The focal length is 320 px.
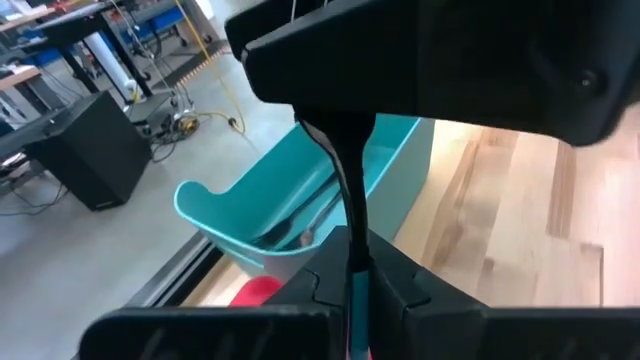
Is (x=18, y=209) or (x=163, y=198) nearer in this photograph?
(x=163, y=198)

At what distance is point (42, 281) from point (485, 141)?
232.5 centimetres

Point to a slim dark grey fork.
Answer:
(346, 190)

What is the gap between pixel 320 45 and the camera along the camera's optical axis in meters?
0.07

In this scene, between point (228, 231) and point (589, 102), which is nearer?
point (589, 102)

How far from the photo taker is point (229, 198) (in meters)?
0.36

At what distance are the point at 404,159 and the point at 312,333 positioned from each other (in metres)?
0.26

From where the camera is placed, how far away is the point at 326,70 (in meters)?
0.07

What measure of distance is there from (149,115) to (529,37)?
3364mm

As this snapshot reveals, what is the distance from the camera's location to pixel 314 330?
0.04 metres

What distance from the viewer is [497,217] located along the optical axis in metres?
0.34

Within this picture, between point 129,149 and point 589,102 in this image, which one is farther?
point 129,149

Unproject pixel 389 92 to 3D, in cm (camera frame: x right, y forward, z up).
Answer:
(1.5, 7.2, 2.0)

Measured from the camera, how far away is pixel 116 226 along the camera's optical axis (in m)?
1.99

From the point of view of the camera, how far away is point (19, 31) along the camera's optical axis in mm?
2501

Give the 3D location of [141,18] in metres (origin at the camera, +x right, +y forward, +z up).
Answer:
(-1.872, 3.310, 1.700)

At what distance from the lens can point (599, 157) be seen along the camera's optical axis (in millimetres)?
357

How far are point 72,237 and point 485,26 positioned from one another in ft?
8.43
